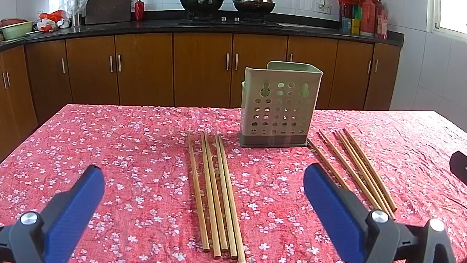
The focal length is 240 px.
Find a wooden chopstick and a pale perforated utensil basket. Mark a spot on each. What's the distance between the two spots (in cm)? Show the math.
Wooden chopstick: at (226, 172), depth ≈ 34.4 cm
Pale perforated utensil basket: at (279, 97), depth ≈ 38.5 cm
Offset in the image plane ≈ 14.4 cm
Depth offset = 38.5 - 34.4 = 4.1 cm
Total distance = √(offset in the image plane² + depth offset²) = √(14.4² + 4.1²) = 15.0 cm
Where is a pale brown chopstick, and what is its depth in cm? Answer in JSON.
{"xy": [205, 163], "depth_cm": 36.4}
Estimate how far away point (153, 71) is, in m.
1.54
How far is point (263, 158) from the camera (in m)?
0.39
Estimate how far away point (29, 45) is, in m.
1.39
